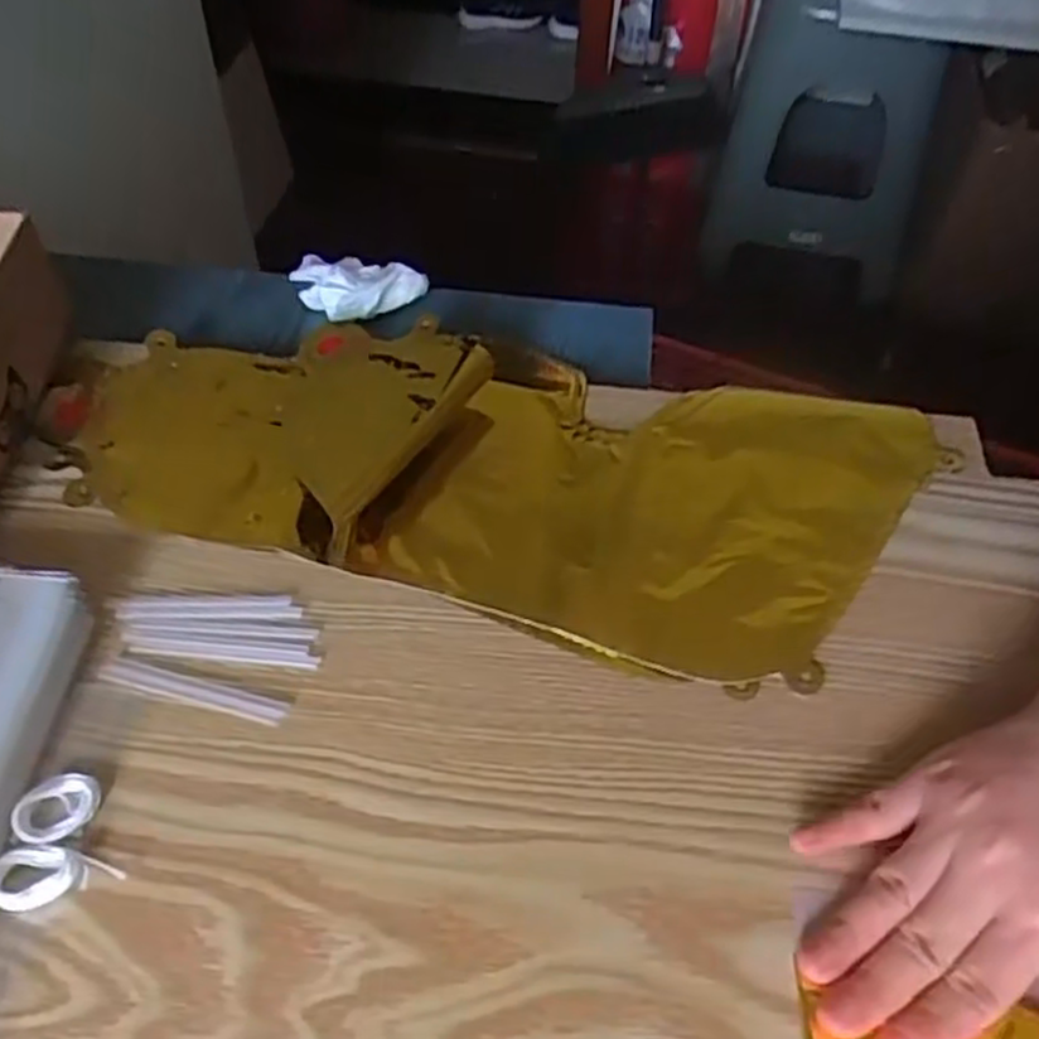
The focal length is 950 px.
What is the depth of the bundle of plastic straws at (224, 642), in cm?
39.8
